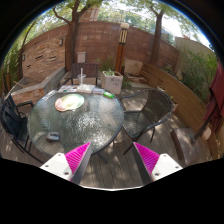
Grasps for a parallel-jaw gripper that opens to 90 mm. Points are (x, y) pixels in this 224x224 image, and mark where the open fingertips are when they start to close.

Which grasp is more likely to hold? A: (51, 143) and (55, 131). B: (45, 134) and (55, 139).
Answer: A

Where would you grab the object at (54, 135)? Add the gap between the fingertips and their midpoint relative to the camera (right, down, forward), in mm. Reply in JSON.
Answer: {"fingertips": [[46, 143], [53, 131]], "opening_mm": 89, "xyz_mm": [-344, 143, 378]}

